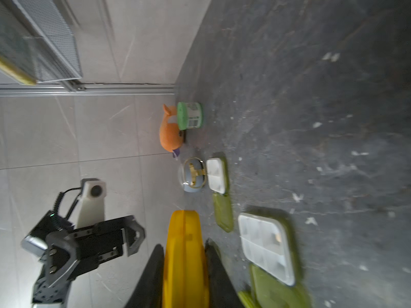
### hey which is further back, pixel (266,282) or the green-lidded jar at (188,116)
green-lidded jar at (188,116)

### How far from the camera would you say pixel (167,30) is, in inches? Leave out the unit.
17.8

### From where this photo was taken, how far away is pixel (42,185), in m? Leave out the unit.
0.632

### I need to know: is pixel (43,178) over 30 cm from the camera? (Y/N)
Y

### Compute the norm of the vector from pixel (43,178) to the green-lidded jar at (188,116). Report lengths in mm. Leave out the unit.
671

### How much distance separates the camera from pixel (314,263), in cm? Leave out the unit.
19.6

